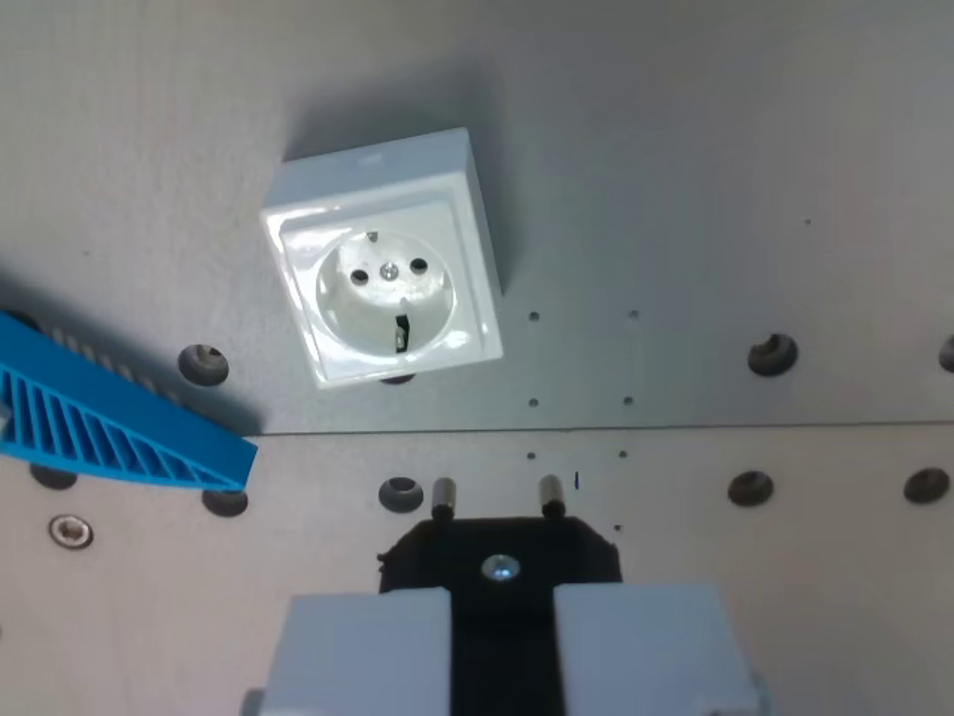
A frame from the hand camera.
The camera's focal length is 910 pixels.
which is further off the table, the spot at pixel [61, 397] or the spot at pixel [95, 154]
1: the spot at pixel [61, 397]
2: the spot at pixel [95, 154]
1
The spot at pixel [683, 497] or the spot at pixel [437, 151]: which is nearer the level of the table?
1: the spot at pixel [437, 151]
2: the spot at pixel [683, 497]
2
